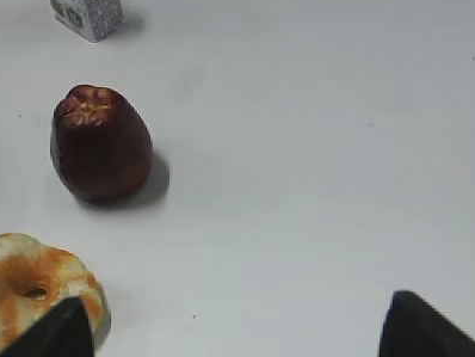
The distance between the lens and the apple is three hundred eighty-five millimetres.
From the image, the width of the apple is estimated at sixty-nine millimetres.
